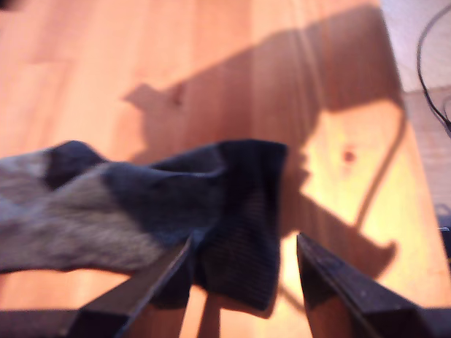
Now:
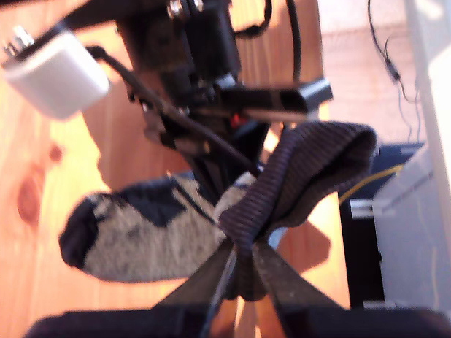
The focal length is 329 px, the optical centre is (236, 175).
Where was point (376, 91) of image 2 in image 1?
[437, 156]
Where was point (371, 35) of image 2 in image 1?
[425, 97]
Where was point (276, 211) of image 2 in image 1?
moved
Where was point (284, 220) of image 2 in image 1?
moved
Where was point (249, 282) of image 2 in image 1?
on the gripper
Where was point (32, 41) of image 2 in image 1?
moved
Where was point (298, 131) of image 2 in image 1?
moved
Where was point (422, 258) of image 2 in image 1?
out of view
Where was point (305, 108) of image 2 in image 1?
moved
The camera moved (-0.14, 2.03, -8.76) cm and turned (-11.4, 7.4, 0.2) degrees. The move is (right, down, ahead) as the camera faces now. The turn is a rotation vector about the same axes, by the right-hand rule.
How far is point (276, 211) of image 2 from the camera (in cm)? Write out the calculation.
In image 1: it moved, so can't triangulate
Depth ≈ 13.0 cm
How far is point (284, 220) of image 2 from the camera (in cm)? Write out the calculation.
In image 1: it moved, so can't triangulate
Depth ≈ 13.3 cm
